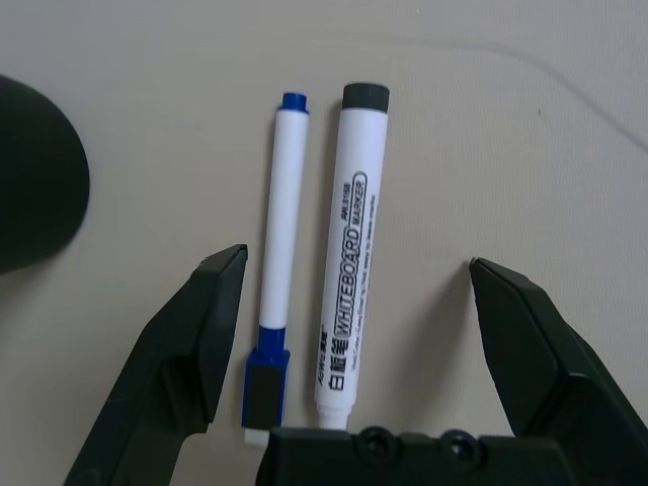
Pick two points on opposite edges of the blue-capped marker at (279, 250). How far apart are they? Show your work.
True size ≈ 12.2 cm
Edge pixels: (258, 444), (297, 93)
Apparent size = √((297 − 258)² + (444 − 93)²) = 353 px
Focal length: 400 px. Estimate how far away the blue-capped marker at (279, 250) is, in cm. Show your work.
Distance = focal length × true size ÷ apparent size = 400 × 12.2 ÷ 353 = 13.8 cm
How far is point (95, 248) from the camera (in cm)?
14.1
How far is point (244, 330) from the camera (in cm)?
14.6
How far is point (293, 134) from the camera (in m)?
0.12
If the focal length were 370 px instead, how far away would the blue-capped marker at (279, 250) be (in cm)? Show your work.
Distance = focal length × true size ÷ apparent size = 370 × 12.2 ÷ 353 = 12.8 cm
